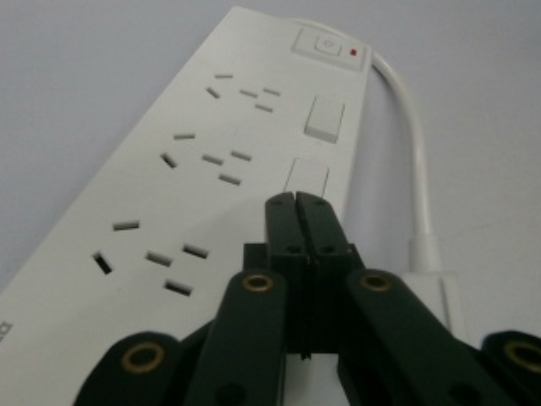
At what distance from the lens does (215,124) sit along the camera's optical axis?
0.15 metres

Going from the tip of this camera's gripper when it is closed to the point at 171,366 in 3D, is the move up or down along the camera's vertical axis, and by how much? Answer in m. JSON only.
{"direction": "down", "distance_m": 0.017}

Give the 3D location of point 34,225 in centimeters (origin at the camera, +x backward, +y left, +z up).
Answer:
(-13.3, 8.8, -0.9)

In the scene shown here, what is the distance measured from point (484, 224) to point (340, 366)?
12.9 centimetres

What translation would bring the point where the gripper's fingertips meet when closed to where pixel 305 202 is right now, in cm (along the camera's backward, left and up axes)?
(1.4, -0.4, 0.8)

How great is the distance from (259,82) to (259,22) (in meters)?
0.05

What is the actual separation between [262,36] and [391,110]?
85 mm

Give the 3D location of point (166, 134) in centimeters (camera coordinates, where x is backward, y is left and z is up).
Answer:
(-13.9, 4.0, 2.6)

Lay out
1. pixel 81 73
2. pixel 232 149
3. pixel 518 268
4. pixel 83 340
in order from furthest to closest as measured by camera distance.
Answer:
pixel 81 73
pixel 518 268
pixel 232 149
pixel 83 340

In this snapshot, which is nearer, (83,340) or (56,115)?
(83,340)

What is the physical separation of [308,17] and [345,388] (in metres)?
0.26

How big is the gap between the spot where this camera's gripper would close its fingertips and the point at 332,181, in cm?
3.4

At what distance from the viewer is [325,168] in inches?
5.60

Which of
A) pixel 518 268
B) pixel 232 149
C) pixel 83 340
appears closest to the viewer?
pixel 83 340

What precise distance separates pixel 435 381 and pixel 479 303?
0.12 metres

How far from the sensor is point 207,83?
0.16 meters

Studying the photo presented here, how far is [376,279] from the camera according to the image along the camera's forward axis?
0.243ft

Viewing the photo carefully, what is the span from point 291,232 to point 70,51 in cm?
18.5

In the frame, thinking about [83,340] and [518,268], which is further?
[518,268]

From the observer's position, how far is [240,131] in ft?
0.48

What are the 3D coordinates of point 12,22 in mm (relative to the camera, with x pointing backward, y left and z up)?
(-205, 149, 104)

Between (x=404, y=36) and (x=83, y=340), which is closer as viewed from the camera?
(x=83, y=340)

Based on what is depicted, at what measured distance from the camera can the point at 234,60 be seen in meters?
0.17

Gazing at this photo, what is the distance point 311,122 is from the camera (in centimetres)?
15.7

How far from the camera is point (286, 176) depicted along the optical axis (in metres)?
0.14

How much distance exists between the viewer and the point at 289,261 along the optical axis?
78mm

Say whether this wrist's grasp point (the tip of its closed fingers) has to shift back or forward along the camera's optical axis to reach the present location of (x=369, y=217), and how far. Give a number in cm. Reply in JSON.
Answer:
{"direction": "forward", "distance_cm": 5.0}
